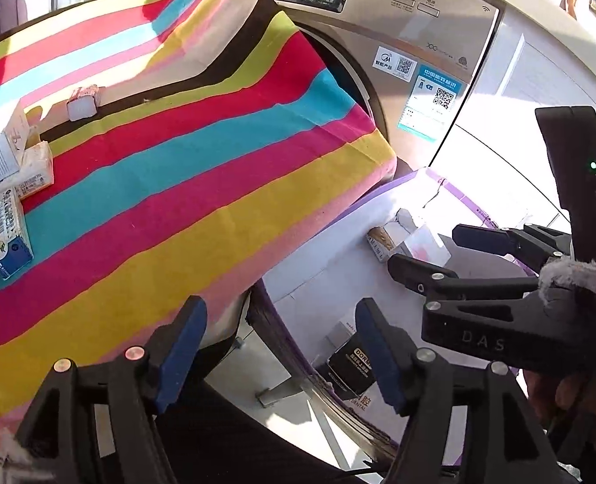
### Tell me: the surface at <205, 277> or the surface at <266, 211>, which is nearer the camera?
surface at <205, 277>

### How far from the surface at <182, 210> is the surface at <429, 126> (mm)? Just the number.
363

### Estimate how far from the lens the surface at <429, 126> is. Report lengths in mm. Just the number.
351

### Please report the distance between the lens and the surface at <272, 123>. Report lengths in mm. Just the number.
272

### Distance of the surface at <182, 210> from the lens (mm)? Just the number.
176

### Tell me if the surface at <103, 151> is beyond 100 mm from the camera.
Yes

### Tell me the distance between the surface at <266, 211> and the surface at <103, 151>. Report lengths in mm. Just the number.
171

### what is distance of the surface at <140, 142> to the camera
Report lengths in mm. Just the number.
215

